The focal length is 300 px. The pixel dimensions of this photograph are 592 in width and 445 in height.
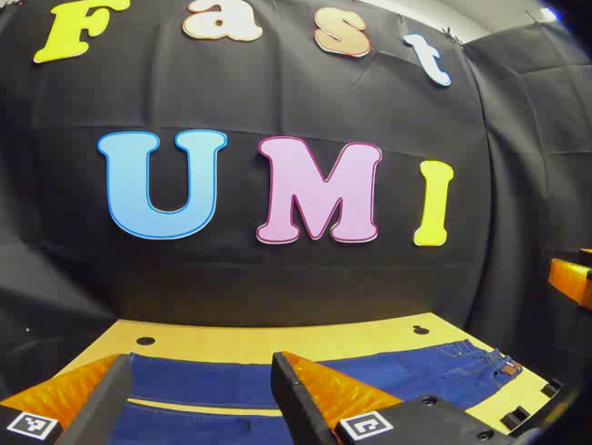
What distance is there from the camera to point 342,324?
92.8cm

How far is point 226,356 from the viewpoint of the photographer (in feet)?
2.198

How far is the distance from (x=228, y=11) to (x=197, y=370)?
1092mm

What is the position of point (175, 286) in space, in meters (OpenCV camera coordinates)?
(-0.325, 0.205, 0.740)

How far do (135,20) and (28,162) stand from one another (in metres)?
0.566

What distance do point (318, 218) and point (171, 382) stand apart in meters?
0.573

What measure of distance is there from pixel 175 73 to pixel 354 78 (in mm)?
497

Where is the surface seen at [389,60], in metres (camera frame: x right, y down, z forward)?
(0.348, -0.565, 0.778)

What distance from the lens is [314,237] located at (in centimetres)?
78.4

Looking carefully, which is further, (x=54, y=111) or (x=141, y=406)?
(x=54, y=111)

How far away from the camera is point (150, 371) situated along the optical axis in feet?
1.711

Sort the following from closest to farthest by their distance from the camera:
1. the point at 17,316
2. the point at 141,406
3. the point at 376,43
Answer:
the point at 141,406 < the point at 17,316 < the point at 376,43

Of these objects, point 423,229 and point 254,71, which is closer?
point 254,71

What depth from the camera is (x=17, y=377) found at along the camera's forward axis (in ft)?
1.349

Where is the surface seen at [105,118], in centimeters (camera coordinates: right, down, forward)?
(-46.0, -31.1, 57.8)

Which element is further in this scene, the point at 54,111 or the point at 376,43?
the point at 376,43

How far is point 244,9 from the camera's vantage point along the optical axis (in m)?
0.641

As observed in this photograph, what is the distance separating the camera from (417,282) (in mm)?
925

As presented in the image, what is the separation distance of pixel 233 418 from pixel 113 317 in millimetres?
580

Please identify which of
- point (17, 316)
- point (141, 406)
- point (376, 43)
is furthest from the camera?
point (376, 43)

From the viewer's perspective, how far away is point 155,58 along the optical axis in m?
0.590

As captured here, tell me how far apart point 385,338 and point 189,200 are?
2.432 ft

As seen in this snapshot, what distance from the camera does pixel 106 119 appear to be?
0.580m
